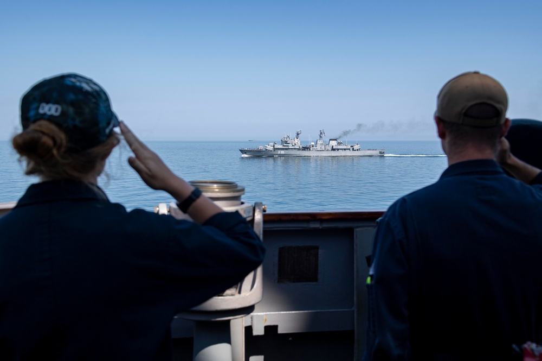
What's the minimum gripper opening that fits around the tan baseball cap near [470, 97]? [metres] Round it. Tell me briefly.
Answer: I'd say 0.2 metres.
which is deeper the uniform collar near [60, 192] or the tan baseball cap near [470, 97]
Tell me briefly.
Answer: I think the tan baseball cap.
